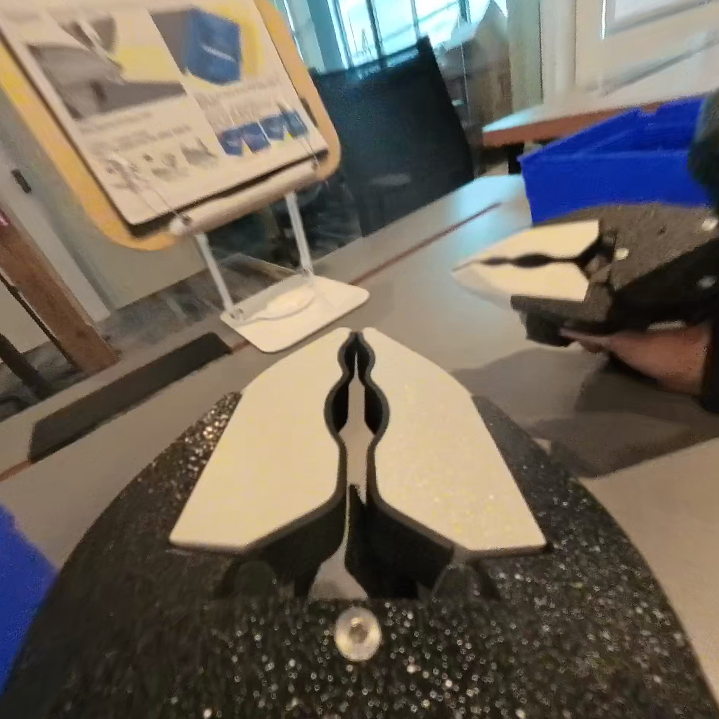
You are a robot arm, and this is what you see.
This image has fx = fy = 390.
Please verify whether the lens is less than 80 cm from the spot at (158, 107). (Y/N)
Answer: Y
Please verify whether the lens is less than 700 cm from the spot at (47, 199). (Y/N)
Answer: Y
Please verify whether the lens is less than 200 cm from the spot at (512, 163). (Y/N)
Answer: Y
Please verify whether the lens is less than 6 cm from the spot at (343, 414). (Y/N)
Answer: N
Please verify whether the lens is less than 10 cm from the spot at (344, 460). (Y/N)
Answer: Y
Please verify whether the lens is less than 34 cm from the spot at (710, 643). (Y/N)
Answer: Y
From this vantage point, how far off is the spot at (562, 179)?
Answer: Roughly 46.4 cm.
